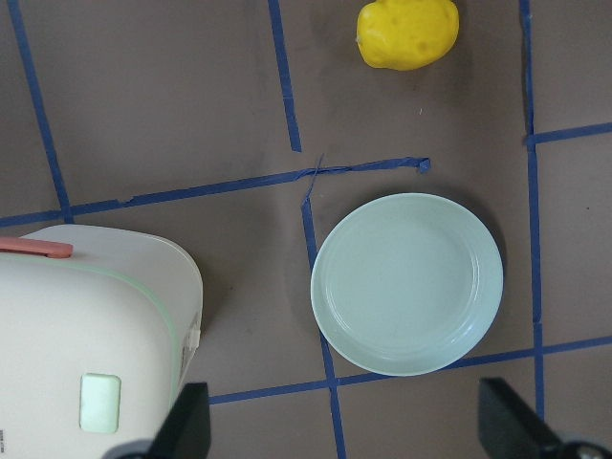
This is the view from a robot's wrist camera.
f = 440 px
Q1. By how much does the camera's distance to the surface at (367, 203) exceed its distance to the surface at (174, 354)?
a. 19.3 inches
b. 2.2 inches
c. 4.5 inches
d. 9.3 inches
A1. c. 4.5 inches

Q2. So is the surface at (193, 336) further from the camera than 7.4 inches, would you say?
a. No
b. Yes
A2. b. Yes

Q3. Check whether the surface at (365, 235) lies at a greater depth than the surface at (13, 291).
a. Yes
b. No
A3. a. Yes

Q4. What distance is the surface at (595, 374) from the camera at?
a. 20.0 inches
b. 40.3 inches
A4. a. 20.0 inches

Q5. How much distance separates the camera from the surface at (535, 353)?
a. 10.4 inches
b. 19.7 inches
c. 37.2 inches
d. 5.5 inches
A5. b. 19.7 inches

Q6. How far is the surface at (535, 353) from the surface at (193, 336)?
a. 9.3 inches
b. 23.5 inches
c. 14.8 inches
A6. c. 14.8 inches

